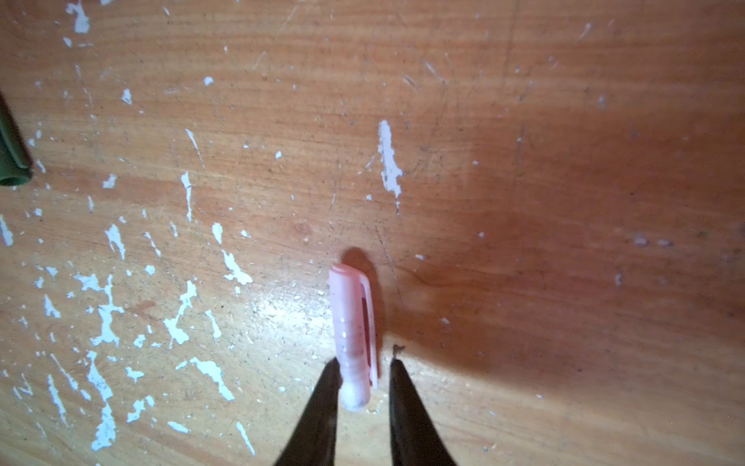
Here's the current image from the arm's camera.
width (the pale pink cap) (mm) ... 19
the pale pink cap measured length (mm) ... 57
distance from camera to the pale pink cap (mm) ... 108
